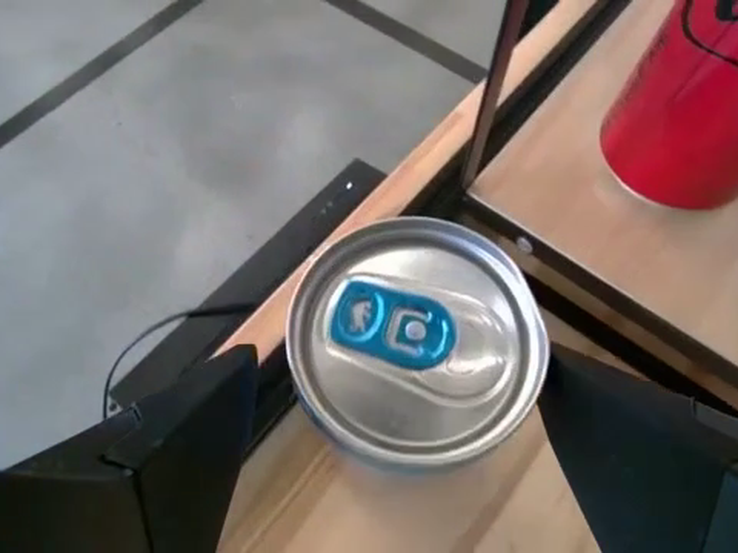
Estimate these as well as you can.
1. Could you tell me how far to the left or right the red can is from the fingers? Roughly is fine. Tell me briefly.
Best guess: 113 millimetres right.
